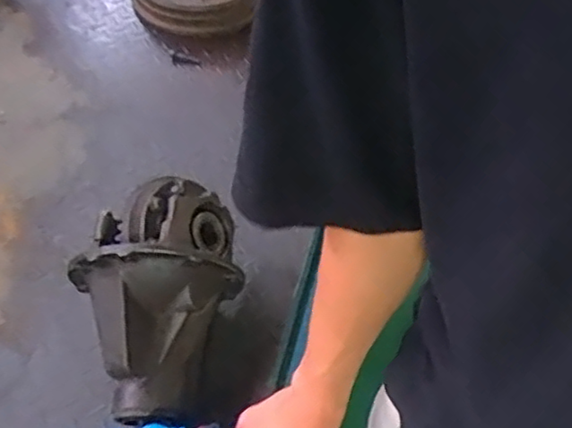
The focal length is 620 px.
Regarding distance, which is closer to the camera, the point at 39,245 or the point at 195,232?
the point at 195,232

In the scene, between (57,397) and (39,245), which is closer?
(57,397)

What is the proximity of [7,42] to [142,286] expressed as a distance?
2.400ft

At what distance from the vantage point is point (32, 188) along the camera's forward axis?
1.04m

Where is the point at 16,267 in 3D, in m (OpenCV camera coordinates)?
(-0.366, 0.073, 0.952)

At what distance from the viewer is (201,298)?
29.62 inches

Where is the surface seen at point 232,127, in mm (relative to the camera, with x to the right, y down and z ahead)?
(-84, -147, 1081)

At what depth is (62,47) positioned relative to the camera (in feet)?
4.08

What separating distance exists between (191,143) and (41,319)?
0.37 m

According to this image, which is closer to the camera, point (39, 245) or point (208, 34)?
point (39, 245)

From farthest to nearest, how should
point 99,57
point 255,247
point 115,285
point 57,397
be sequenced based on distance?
1. point 99,57
2. point 255,247
3. point 57,397
4. point 115,285

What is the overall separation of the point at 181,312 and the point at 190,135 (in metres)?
0.46

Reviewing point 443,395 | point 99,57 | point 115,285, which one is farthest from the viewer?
point 99,57

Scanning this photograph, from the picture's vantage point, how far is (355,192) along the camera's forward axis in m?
0.39

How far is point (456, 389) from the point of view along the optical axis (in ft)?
1.30

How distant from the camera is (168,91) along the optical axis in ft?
3.95

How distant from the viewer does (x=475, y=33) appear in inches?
9.09

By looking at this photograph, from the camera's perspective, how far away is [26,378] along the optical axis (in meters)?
0.85

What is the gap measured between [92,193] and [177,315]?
0.40m

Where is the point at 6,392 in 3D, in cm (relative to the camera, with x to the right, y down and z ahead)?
(-33.2, 21.8, 83.9)

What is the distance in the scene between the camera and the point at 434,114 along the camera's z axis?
26.6 cm

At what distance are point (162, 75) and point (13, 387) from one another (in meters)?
0.63

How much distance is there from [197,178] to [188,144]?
95 millimetres
